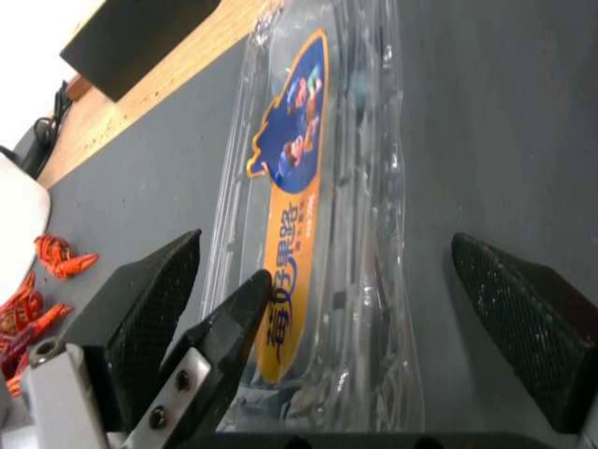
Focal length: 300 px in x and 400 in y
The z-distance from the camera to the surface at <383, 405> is 0.13 m.
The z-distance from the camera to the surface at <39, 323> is 0.28 m.
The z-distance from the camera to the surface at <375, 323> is 0.14 m.
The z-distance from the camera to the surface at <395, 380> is 0.13 m.
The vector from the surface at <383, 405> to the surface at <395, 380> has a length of 0.01 m.
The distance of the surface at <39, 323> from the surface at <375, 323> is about 0.32 m.
